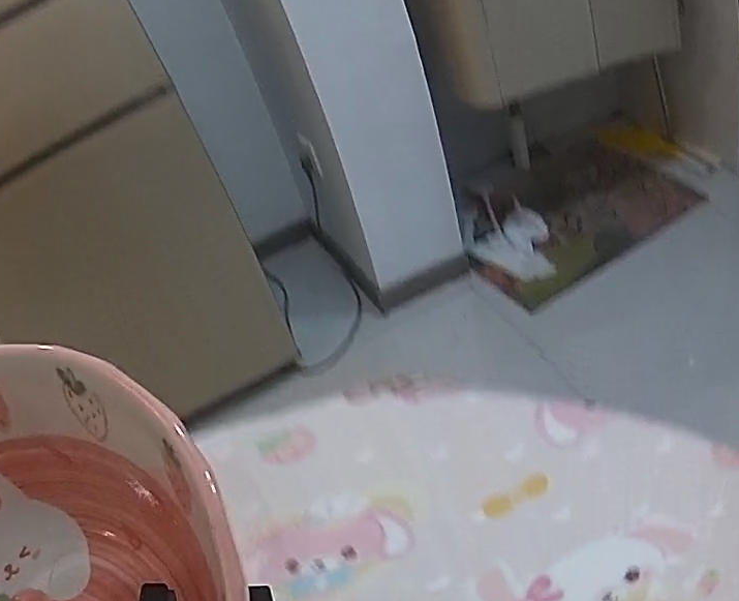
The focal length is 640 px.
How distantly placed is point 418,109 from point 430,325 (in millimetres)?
489

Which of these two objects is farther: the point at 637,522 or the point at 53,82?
the point at 53,82

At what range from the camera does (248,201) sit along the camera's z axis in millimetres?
1752

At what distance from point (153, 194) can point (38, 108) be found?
0.852ft

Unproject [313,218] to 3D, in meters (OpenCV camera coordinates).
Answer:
(-0.149, -0.228, 1.772)

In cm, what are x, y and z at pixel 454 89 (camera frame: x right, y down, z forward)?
(21.2, -48.4, 140.2)

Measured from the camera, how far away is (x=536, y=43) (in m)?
1.33

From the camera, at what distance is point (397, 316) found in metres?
1.52

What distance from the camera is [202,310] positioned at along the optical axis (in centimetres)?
124.4

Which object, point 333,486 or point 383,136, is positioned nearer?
point 333,486

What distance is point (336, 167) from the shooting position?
1340 millimetres

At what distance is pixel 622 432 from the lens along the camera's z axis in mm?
310

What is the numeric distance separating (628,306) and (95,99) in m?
1.18

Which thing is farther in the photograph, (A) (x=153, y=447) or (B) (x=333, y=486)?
(B) (x=333, y=486)

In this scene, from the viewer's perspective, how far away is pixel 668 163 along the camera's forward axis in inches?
71.83

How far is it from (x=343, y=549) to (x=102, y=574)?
17.1 cm

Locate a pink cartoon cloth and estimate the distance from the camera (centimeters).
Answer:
(617,591), 24.6 centimeters

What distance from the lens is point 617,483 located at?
0.945 feet
